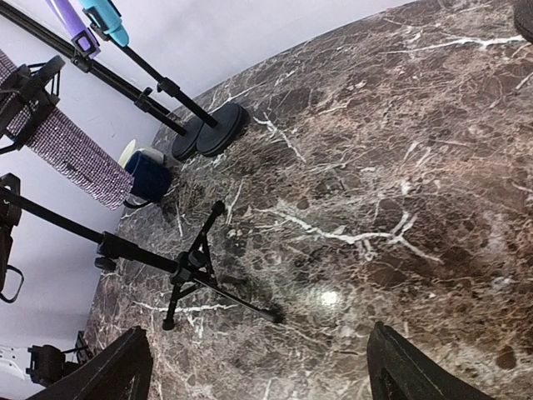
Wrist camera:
Operator: Was the camera aimed too far left to have the glittery microphone at 58,141 centred?
Robot: no
Operator: From the wrist camera's view, if the gripper slides left, is it moving away from or toward the glittery microphone at 58,141?
Robot: toward
